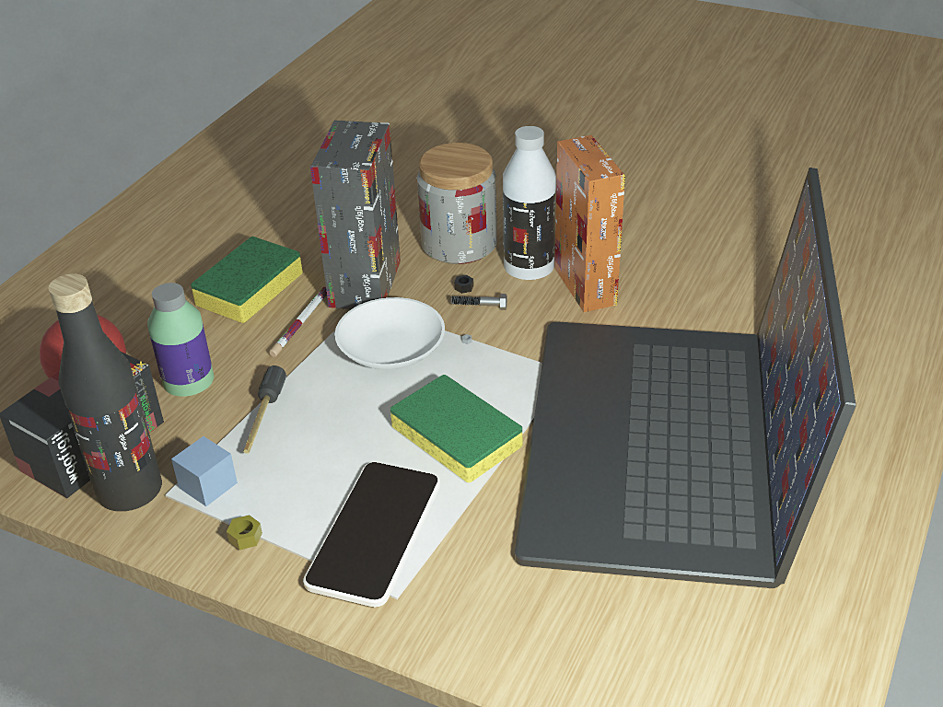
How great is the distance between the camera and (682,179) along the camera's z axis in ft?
4.852

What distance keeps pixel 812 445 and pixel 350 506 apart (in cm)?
40.0

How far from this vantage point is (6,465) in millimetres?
1119

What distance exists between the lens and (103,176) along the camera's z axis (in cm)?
320.1

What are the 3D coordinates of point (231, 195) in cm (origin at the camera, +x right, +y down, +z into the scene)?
(-29.9, -19.7, 148.0)

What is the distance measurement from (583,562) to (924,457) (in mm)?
348

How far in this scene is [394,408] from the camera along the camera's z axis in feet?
3.687

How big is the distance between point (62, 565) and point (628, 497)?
142.9cm

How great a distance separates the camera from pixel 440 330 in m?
1.220

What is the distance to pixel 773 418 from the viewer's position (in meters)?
1.076

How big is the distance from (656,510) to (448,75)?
89.4cm

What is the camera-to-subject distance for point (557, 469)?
107.8 cm

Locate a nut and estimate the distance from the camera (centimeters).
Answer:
(463, 283), 130.5 centimeters

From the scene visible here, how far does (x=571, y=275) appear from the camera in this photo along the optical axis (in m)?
1.287

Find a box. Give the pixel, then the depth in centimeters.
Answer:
(588,222), 120.2 centimeters

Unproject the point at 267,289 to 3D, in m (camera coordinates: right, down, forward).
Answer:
(-0.222, -0.070, 1.293)

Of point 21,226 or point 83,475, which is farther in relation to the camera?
point 21,226

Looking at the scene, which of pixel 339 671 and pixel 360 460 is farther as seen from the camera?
pixel 339 671

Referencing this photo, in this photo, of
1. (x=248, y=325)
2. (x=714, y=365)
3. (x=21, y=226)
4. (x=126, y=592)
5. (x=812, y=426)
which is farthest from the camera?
(x=21, y=226)
